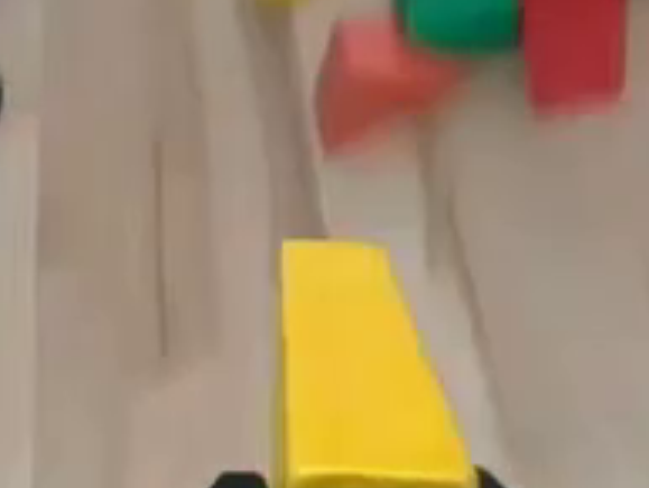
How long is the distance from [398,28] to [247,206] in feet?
0.279

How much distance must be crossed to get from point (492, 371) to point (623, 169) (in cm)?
7.1

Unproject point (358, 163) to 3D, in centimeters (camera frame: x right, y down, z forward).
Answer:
(1.1, -2.8, 39.0)

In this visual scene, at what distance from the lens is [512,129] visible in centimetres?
36.0

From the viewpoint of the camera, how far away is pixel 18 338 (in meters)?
0.452

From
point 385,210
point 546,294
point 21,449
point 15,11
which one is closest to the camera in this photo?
point 546,294

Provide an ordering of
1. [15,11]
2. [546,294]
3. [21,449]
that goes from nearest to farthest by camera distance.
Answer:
[546,294], [21,449], [15,11]

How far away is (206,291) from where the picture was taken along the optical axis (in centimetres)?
40.3

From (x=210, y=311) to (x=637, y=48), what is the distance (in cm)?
16.9

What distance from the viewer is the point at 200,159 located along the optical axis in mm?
438

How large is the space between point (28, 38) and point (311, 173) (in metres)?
0.227

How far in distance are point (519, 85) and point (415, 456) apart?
0.292 metres

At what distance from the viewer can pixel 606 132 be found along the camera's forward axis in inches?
13.37

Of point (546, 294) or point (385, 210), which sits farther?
point (385, 210)

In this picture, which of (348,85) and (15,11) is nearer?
(348,85)

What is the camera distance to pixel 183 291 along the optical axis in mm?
410

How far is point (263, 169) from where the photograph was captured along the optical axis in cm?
41.5

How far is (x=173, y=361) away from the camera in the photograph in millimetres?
396

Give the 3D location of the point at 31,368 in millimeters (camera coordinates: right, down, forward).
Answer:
(-120, 51, 439)

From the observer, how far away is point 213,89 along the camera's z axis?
454 millimetres

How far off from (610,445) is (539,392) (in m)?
0.027

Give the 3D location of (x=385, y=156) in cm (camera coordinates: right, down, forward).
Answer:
(2.0, -3.0, 38.5)
